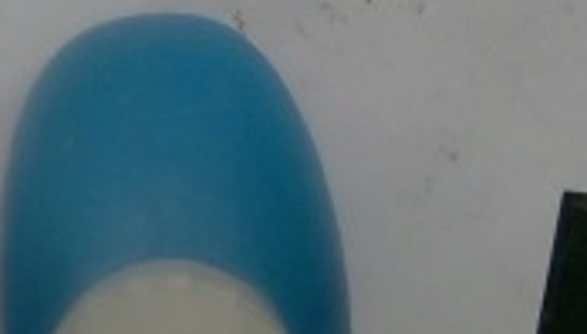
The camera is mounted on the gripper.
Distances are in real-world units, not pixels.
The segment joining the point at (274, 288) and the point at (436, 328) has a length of 20 centimeters.
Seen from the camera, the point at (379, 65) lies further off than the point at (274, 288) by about 17 centimeters.
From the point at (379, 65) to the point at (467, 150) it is 4 centimeters.
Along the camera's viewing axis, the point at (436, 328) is 28 centimeters out.
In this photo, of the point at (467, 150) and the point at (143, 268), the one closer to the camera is the point at (143, 268).
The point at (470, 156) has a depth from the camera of 28 centimeters.
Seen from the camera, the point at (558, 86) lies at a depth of 28 centimeters.
